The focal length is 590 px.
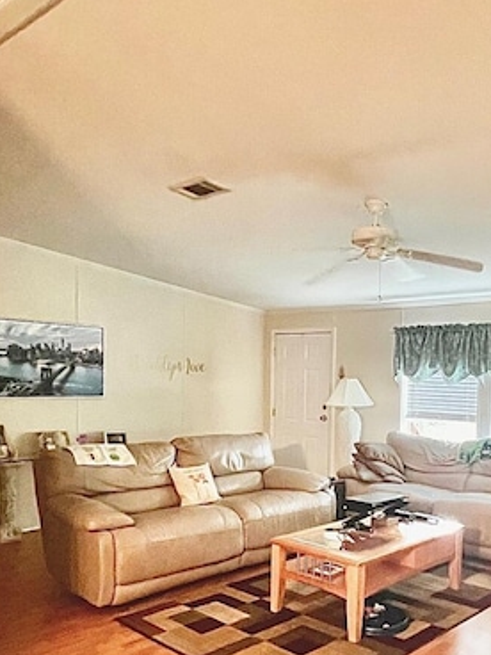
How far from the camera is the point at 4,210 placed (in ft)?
16.5

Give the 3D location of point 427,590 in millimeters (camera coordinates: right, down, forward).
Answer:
(1240, 1793, 3634)

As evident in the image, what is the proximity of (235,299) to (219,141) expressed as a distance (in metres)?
3.98

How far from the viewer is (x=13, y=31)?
2.78 m

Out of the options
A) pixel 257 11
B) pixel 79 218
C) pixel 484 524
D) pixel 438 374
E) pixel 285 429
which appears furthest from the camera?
pixel 285 429

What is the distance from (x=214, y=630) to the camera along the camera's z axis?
10.4 feet

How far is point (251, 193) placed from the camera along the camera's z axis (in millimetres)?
3915

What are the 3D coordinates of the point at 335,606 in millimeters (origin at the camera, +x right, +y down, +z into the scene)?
(566, 1756, 3441)

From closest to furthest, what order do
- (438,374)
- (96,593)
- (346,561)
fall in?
(346,561), (96,593), (438,374)

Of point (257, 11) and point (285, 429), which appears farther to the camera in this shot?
point (285, 429)

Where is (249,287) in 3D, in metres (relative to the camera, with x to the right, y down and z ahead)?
(0.12, -0.37, 6.47)

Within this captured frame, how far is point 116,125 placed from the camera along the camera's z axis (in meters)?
3.40

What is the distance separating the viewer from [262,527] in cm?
430

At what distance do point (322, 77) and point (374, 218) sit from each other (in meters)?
1.37

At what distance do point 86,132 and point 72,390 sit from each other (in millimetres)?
3000

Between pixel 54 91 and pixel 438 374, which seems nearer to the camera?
pixel 54 91

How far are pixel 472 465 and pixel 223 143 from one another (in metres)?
3.59

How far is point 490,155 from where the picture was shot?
2.87 m

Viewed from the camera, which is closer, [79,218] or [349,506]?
[349,506]

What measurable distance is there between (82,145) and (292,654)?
3.00m

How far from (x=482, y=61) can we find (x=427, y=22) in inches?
11.2

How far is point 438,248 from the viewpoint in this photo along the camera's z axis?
4.29 meters

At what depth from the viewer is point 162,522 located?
12.6 feet
